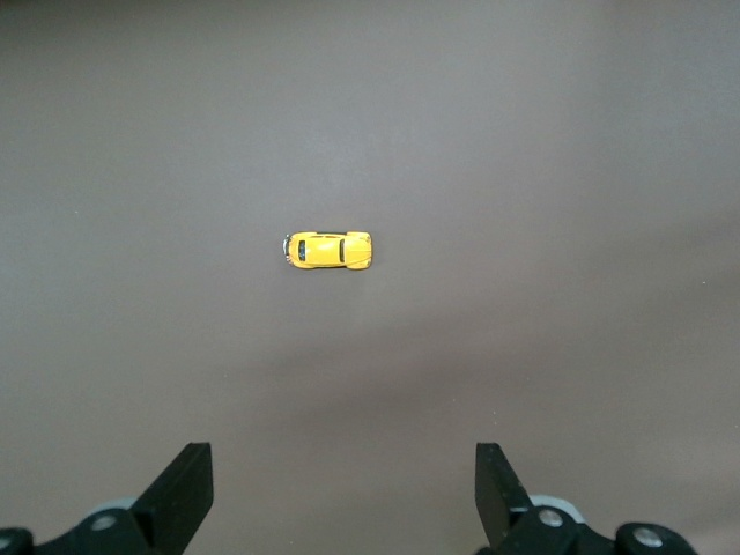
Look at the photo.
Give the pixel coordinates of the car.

column 327, row 250

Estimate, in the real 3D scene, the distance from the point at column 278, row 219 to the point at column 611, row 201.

About 44.0 centimeters

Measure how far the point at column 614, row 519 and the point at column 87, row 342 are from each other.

About 78.5 centimeters

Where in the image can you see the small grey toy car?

Small grey toy car not visible

